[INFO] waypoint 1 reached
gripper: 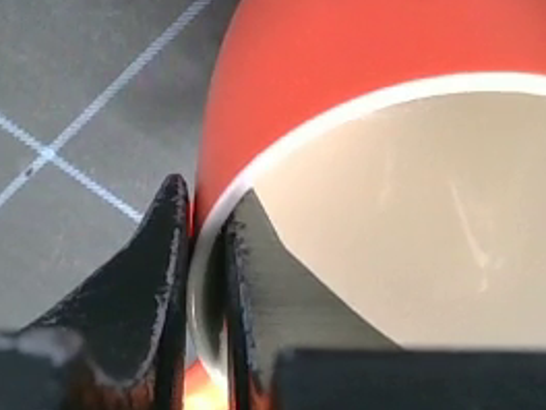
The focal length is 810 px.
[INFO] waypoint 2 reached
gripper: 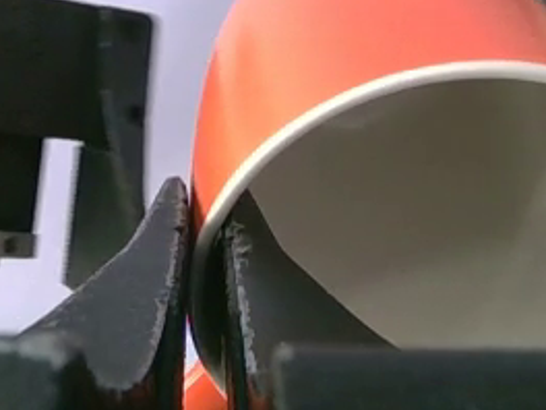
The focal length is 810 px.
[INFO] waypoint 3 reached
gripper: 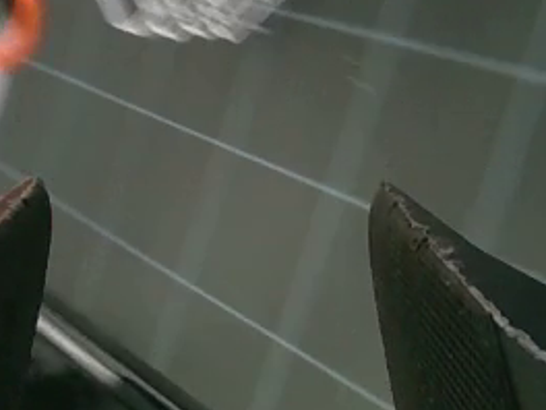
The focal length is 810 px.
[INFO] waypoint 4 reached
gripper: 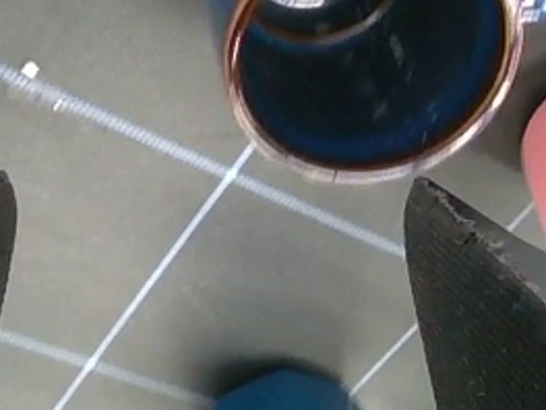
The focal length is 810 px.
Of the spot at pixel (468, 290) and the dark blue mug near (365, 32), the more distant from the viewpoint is the dark blue mug near (365, 32).
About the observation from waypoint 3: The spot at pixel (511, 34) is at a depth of 48.0cm.
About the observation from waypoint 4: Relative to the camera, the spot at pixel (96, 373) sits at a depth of 33.0cm.
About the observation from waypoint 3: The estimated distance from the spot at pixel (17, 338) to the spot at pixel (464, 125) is 40.4cm.
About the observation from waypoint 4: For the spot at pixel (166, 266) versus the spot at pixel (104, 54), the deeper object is the spot at pixel (166, 266).
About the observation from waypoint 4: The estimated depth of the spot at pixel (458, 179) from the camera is 29.8cm.
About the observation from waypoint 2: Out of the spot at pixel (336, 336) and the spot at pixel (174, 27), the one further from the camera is the spot at pixel (174, 27).
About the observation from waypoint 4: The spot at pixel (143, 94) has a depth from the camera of 25.5cm.
